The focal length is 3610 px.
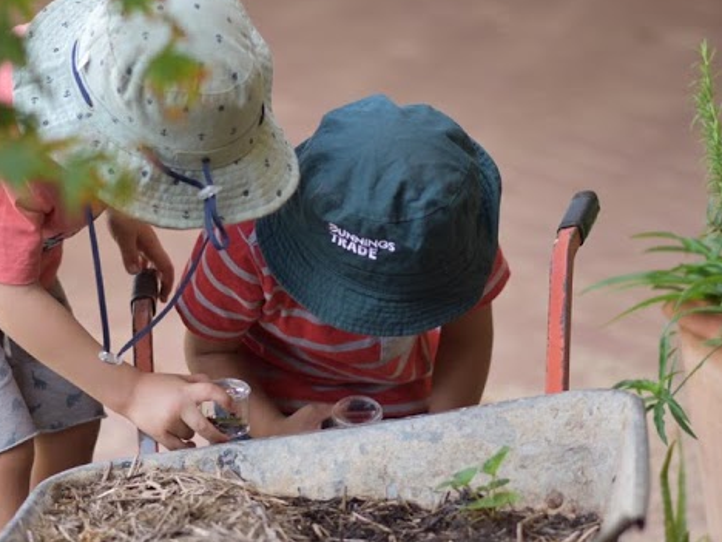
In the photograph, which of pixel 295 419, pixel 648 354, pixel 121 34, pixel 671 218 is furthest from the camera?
pixel 671 218

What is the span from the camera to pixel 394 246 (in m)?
4.85

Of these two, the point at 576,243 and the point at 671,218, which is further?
the point at 671,218

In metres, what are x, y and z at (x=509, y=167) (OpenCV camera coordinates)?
(0.52, -0.36, 12.63)

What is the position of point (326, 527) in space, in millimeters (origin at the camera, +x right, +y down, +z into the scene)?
(-42, 309, 4354)

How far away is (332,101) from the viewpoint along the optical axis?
1389 centimetres

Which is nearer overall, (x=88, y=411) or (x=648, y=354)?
(x=88, y=411)

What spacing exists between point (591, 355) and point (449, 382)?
3952mm

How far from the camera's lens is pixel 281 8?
16347mm

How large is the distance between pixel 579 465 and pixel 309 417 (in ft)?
3.41

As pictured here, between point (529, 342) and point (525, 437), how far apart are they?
212 inches

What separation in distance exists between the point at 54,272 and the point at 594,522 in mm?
1695

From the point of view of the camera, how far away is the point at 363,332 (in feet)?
16.3

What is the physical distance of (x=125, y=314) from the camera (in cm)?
1051

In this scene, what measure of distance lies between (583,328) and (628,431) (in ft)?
19.4

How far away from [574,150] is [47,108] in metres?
8.41

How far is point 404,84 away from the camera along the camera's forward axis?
14.3m

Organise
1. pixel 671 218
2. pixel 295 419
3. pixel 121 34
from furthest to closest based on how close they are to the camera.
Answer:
pixel 671 218 > pixel 295 419 > pixel 121 34

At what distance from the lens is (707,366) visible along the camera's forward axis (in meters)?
6.35

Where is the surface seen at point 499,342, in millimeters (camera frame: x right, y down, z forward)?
(378, 194, 9894)

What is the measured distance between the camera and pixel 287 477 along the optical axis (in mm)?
4578

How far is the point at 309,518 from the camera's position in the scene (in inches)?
174

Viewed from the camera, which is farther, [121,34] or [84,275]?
[84,275]
